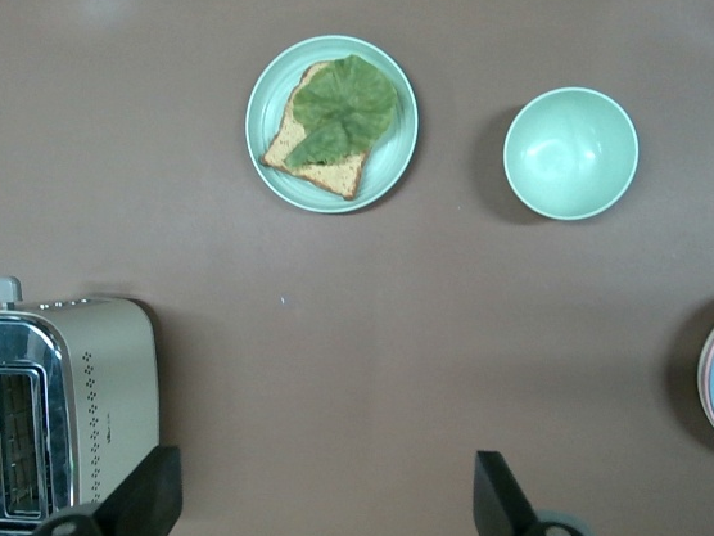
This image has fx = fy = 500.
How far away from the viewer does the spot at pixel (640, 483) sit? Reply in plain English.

564 mm, roughly.

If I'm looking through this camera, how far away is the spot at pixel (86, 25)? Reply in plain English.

I'd estimate 631 mm.

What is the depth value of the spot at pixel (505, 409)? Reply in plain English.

Somewhere near 582 mm.

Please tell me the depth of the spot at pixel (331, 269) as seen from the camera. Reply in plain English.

I'd estimate 602 mm.

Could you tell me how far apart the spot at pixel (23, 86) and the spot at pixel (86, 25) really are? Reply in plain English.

About 114 mm apart.

